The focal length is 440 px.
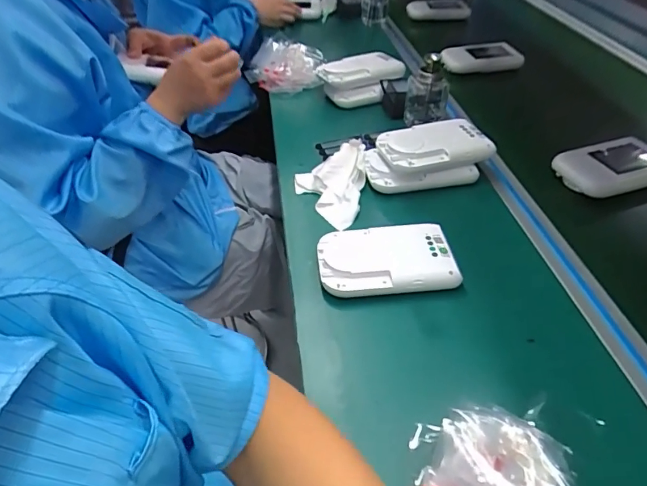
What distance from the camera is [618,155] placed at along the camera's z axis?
0.613m

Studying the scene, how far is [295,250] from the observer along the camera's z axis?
1.749ft

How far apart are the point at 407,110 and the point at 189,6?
1.684 ft

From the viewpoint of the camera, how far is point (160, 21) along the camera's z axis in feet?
3.070

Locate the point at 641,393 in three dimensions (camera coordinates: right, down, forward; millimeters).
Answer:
(284, 134, 394)

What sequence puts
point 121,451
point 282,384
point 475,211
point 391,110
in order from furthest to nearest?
1. point 391,110
2. point 475,211
3. point 282,384
4. point 121,451

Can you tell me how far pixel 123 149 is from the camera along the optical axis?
0.582 metres

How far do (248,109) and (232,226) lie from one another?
431 mm

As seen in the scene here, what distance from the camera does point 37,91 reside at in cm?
50.7

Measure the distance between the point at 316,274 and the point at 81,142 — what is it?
1.139 feet

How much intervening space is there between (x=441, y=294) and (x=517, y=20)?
0.661 meters

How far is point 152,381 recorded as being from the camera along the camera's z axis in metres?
0.218

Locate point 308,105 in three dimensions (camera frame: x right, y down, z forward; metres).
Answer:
(-0.029, -0.263, 0.846)

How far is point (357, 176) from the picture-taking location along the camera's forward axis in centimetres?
63.5

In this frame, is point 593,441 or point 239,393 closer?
point 239,393

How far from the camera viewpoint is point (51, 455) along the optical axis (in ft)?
0.532

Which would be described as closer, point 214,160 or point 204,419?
point 204,419

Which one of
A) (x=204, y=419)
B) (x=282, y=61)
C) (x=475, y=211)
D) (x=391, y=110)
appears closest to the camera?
(x=204, y=419)

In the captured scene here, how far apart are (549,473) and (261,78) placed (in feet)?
2.711

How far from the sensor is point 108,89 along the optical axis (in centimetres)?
60.7

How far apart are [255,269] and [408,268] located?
1.468ft

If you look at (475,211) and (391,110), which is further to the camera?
(391,110)

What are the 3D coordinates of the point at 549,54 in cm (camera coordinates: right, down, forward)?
(49.5, -41.3, 96.7)
